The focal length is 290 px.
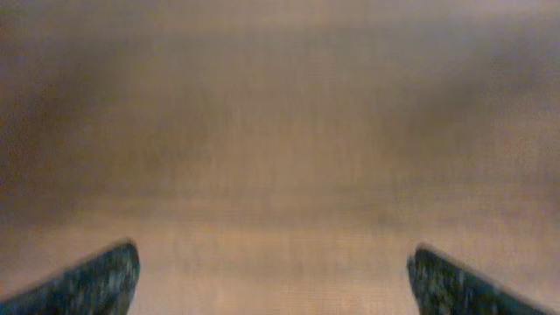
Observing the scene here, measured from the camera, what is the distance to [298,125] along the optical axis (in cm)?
33.4

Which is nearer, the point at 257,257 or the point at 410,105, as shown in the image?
the point at 257,257

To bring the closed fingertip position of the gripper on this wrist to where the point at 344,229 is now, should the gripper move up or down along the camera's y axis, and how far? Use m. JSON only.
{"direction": "down", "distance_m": 0.038}

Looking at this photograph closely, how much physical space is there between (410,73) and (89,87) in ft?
1.379

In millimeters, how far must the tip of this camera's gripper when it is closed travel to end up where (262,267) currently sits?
197

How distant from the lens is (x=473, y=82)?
13.32 inches

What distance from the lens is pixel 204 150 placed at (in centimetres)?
33.1

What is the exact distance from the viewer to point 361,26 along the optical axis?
38.5cm

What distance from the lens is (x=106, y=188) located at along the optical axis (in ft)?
1.056

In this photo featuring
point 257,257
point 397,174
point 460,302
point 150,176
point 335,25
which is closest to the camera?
point 460,302

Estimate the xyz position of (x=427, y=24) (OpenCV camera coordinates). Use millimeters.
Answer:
(197, -180, 378)

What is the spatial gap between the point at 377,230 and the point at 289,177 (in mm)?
105

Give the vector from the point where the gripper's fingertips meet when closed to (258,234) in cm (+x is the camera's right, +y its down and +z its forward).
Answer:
(-2.2, 4.5, 19.5)

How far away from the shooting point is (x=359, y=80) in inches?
13.84

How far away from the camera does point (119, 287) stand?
0.270 ft

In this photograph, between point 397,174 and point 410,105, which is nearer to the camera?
point 397,174

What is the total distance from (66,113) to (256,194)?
0.917ft

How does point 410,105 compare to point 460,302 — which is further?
point 410,105

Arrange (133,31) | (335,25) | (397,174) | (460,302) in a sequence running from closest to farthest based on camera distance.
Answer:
(460,302) < (397,174) < (335,25) < (133,31)

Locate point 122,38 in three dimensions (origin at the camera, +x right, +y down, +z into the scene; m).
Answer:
(-0.230, -0.175, 0.411)

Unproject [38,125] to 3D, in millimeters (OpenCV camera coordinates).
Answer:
(-313, -42, 363)

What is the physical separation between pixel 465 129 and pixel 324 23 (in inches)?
8.92

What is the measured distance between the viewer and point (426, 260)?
0.088 meters

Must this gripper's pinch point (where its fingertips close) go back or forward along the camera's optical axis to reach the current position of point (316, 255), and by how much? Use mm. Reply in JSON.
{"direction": "forward", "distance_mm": 183}

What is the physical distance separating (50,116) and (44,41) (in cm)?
14.2

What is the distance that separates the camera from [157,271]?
11.16 inches

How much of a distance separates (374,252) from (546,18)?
382 mm
